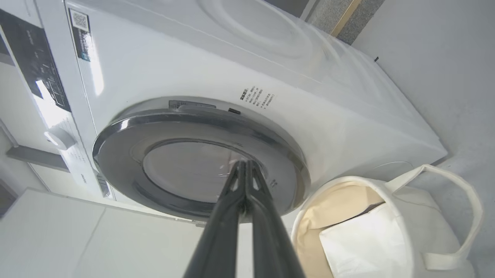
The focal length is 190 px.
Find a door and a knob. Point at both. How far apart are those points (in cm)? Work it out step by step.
Door: at (174, 127), depth ≈ 30.7 cm
Knob: at (60, 139), depth ≈ 40.6 cm
Difference in the image plane ≈ 29.4 cm
Depth difference = 40.6 - 30.7 = 9.9 cm
Straight-line distance = √(difference in the image plane² + depth difference²) = √(29.4² + 9.9²) = 31.0 cm
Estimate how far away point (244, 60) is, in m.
0.269
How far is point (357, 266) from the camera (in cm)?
42.5
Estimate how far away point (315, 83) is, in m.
0.320
